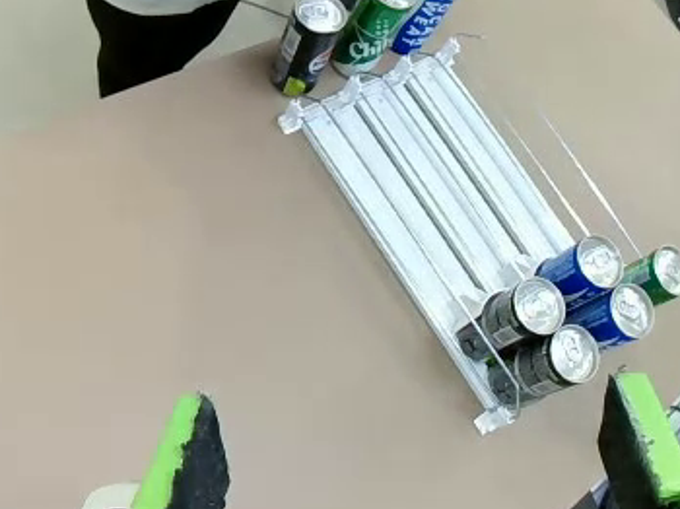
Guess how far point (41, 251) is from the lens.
0.595 metres.

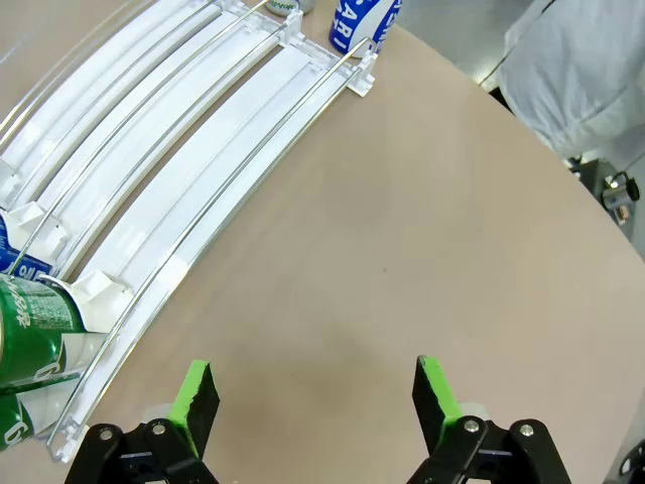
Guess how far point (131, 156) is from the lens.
0.249 metres.

